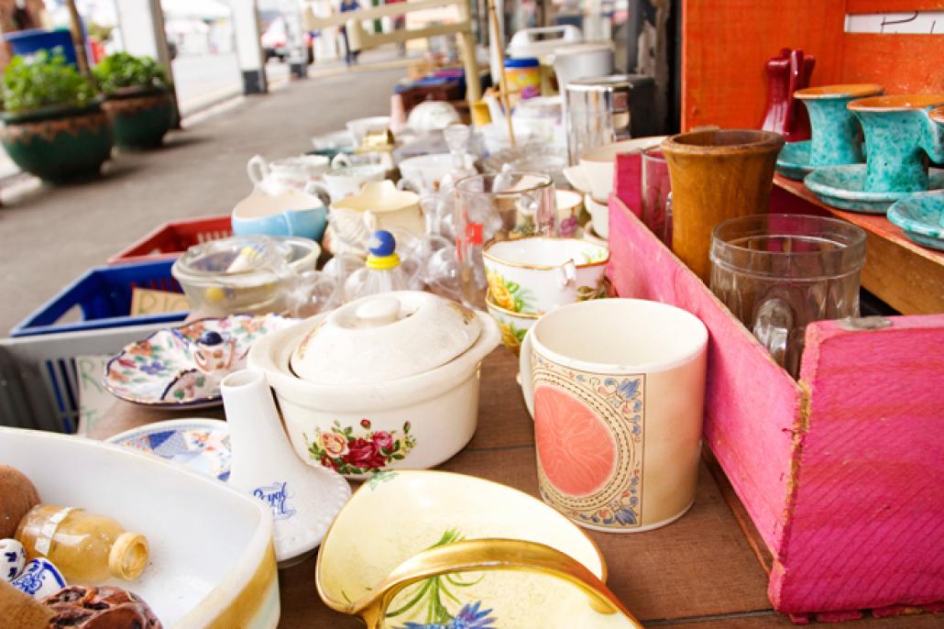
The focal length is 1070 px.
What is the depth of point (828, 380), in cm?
61.3
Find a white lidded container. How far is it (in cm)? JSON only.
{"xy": [378, 381], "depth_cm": 80.3}
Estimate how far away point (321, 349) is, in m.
0.832
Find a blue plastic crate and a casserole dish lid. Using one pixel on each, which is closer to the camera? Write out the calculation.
Blue plastic crate: at (104, 300), depth ≈ 155.1 cm
Casserole dish lid: at (384, 338), depth ≈ 82.4 cm
Compare the depths: 82.4 < 155.1
Closer to the camera: casserole dish lid
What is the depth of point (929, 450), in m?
0.632
